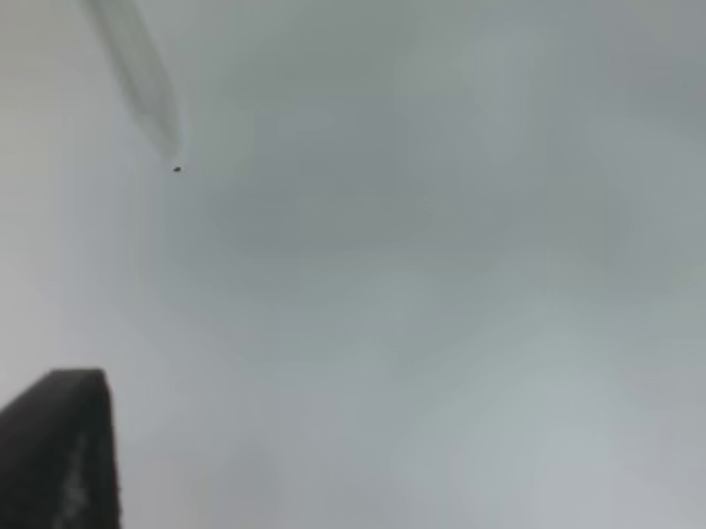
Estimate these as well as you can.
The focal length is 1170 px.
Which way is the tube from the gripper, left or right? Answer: left
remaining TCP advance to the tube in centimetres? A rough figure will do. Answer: 37 centimeters
